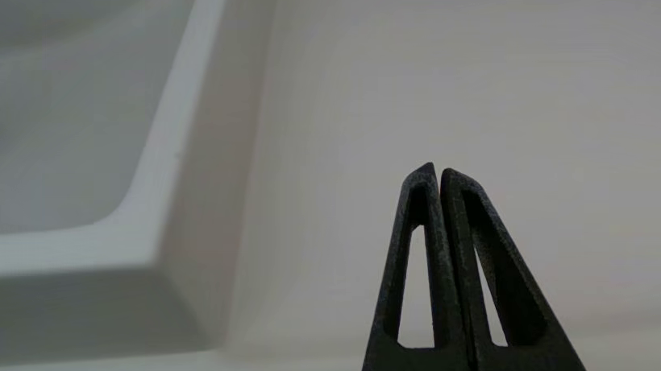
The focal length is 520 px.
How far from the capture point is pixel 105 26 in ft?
1.406

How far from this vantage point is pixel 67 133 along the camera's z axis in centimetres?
35.8

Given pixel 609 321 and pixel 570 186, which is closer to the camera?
pixel 609 321

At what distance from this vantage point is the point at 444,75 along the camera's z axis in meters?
0.296

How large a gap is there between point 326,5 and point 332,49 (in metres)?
0.052

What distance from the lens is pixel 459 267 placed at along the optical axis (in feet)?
0.292

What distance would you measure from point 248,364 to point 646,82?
0.251 metres

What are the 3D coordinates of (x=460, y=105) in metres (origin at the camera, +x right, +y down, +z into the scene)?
(0.071, -0.044, 0.278)

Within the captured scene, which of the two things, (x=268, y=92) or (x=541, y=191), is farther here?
(x=268, y=92)

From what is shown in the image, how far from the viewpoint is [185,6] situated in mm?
399

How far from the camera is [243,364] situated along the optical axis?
192 mm

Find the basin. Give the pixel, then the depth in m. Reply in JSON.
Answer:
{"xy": [9, 85], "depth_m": 0.419}

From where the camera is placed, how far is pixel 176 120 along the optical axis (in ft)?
0.675

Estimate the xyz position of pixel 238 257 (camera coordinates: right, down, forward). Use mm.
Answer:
(-39, 32, 233)

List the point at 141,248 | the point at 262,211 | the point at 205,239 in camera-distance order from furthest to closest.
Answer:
the point at 262,211, the point at 205,239, the point at 141,248

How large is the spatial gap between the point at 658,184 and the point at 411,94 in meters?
0.135

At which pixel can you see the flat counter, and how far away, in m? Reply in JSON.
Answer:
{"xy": [572, 77], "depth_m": 0.280}

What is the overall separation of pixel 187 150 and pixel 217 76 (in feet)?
0.175

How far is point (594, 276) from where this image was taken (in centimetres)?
20.1
